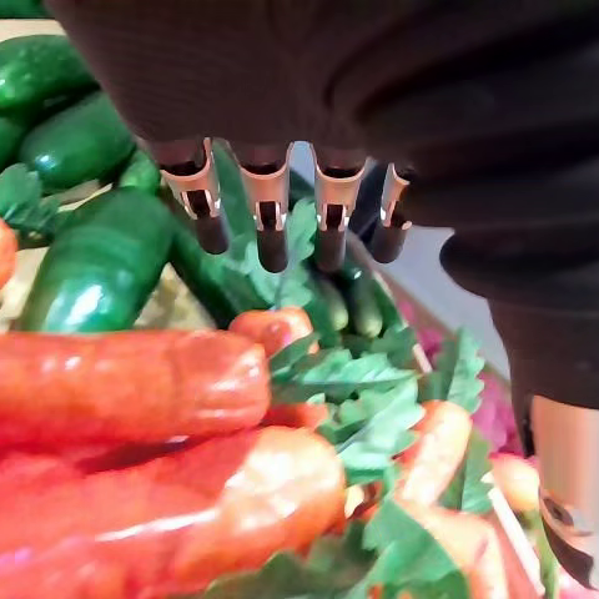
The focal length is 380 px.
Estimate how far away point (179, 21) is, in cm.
5.6
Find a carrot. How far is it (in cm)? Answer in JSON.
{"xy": [53, 377], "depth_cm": 5.8}
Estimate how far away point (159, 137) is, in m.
0.08
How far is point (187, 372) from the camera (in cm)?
6.4
